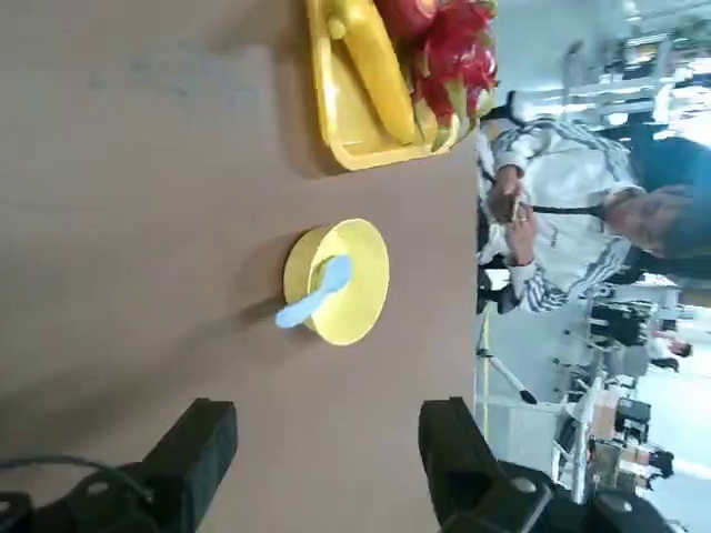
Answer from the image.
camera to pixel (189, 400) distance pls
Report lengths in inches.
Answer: 13.1 inches
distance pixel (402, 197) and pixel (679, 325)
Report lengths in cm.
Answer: 658.1 centimeters
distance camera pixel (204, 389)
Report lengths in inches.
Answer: 13.5 inches
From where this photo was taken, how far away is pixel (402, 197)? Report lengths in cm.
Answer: 54.4 centimeters
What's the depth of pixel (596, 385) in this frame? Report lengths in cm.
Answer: 245.4 centimeters
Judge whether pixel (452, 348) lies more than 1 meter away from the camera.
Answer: No
